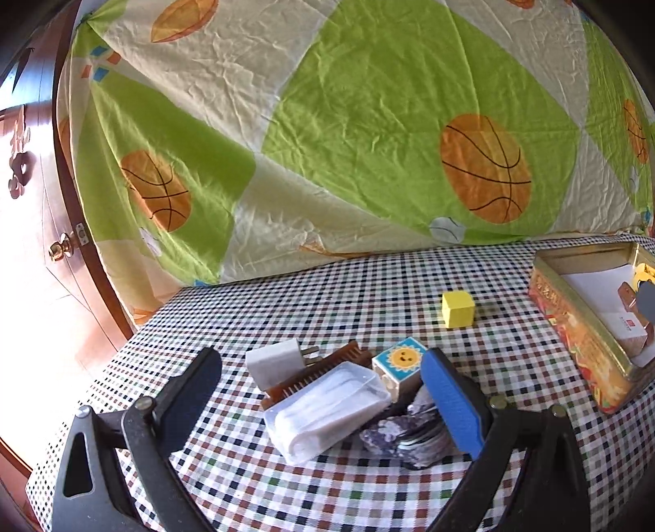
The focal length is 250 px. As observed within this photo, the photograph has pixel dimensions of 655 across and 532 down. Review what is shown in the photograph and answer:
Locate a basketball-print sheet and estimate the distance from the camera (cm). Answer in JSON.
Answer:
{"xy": [367, 142], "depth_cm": 27.6}

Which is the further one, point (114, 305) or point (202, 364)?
point (114, 305)

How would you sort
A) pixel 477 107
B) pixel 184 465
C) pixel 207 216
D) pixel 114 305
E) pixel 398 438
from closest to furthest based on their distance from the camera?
pixel 398 438 → pixel 184 465 → pixel 477 107 → pixel 207 216 → pixel 114 305

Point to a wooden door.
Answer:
[36,246]

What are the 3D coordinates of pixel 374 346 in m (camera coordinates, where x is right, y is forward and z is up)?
(0.051, 0.223, -0.061)

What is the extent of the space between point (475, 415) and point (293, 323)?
0.24 metres

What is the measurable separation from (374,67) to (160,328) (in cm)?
48.7

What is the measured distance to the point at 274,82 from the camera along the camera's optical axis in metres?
0.24

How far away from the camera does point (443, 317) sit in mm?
235

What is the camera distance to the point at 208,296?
16.12 inches

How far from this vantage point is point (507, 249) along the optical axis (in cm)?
32.2

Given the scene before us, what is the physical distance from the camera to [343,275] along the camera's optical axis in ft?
1.19

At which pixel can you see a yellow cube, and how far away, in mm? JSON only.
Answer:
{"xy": [457, 309], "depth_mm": 209}

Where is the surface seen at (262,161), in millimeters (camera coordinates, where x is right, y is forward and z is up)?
(-82, 322, 169)

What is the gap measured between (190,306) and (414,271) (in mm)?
364

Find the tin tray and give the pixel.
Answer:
(573, 326)

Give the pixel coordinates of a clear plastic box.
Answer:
(328, 409)

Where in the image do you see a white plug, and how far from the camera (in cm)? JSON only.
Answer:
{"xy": [273, 362], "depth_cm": 19.3}

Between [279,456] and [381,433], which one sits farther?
[279,456]

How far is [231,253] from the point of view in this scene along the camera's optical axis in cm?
38.1

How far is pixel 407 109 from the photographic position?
0.799ft

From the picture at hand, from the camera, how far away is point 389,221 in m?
0.35

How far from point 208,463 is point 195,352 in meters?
0.16
